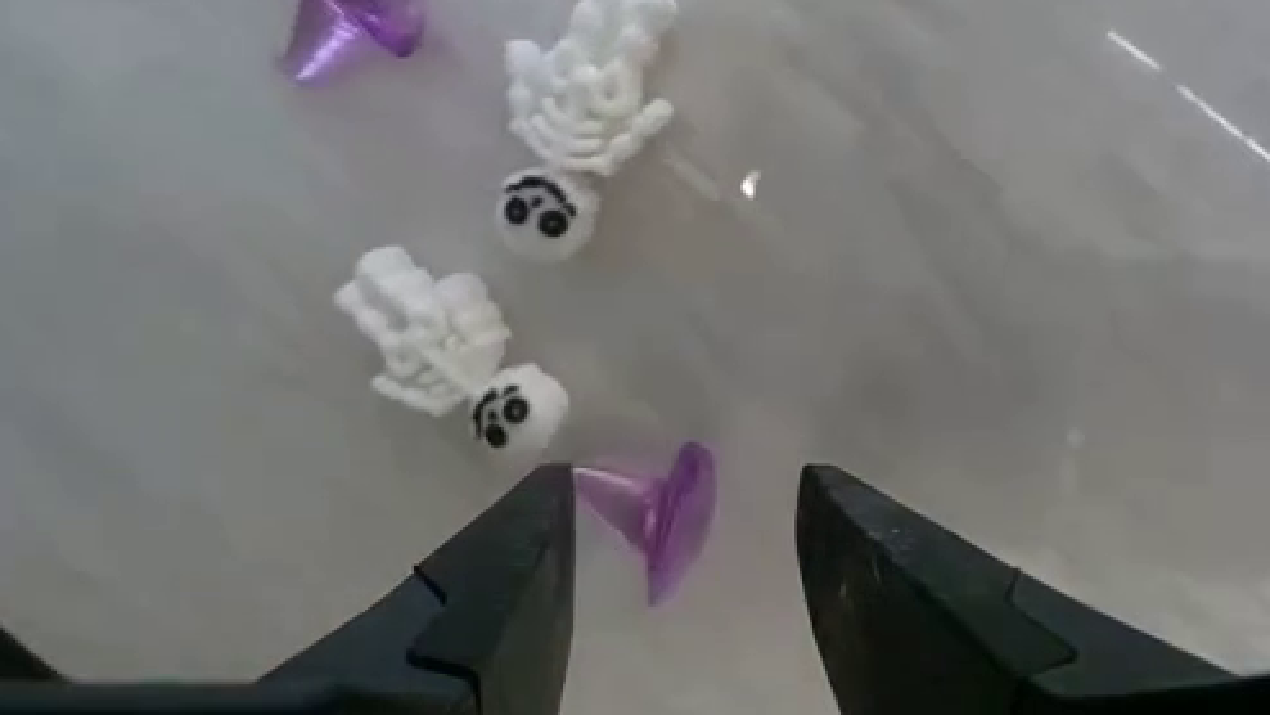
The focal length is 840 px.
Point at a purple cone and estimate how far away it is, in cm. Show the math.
Position in the image: (656, 518)
Edges: (622, 534), (716, 472)
Apparent span = sqrt((716 - 622)**2 + (534 - 472)**2) = 113 px
Physical span ~ 1.7 cm
Depth = focal length * physical span / apparent span = 840 * 1.7 / 113 = 12.6 cm
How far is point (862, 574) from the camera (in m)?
0.086
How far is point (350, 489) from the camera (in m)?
0.132
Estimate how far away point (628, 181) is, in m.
0.108
